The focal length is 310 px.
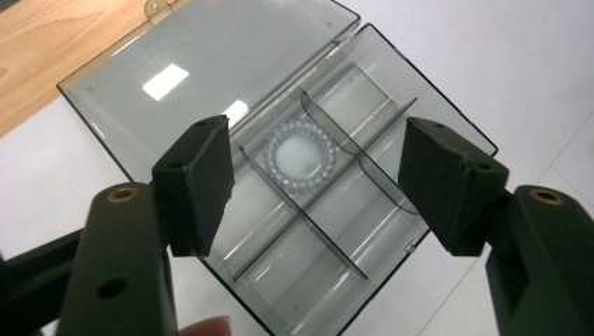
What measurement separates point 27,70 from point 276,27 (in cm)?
19.1

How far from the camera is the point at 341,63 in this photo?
244 mm

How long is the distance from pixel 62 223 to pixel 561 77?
1.369ft

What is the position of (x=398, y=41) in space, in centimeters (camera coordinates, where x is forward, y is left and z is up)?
(25.7, -8.6, 10.8)

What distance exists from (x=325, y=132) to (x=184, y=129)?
10.4 centimetres

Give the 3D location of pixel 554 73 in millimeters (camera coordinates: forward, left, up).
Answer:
(272, -232, 86)

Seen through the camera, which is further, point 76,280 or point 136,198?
point 136,198

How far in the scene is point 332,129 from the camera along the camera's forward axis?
229 millimetres

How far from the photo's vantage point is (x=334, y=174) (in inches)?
8.94

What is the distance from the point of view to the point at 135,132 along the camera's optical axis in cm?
21.6

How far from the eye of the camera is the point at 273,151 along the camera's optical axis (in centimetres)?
22.4

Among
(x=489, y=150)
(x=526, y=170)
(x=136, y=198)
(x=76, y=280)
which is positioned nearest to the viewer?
(x=76, y=280)

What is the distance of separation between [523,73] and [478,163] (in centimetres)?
25.7

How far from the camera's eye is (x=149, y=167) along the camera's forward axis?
212mm

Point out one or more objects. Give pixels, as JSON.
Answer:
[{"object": "bead bracelet", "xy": [303, 157]}]

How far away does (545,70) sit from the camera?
272mm

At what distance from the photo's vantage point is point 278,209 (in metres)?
0.219

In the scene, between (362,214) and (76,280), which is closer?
(76,280)
